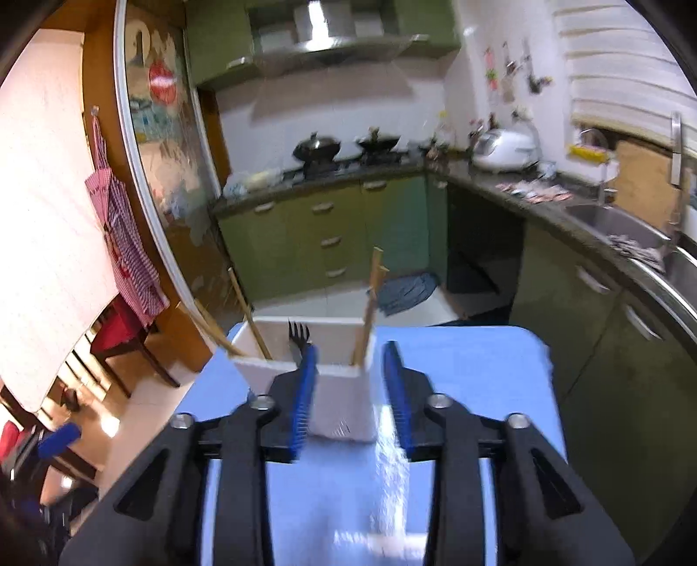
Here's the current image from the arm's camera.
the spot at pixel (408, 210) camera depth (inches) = 61.2
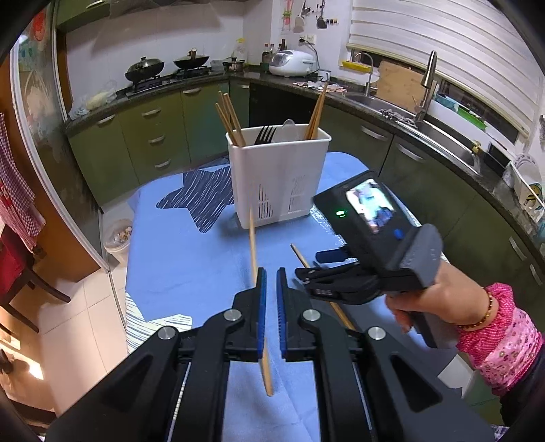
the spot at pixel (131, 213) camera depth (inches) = 52.9
